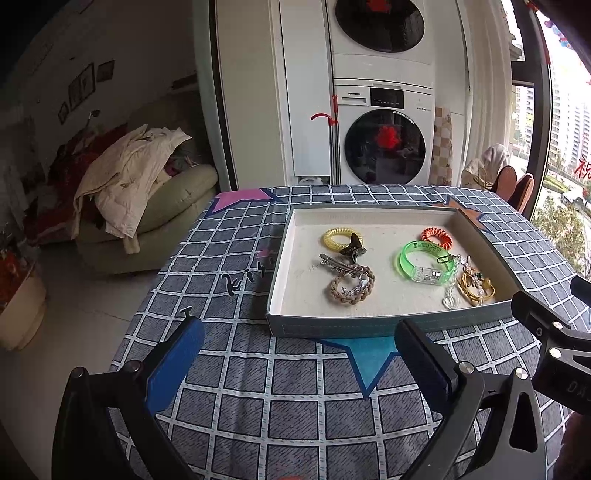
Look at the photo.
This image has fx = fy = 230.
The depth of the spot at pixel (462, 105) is 988 millimetres.
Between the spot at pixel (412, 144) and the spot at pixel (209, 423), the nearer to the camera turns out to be the spot at pixel (209, 423).
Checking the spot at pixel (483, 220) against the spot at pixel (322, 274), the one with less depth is the spot at pixel (322, 274).
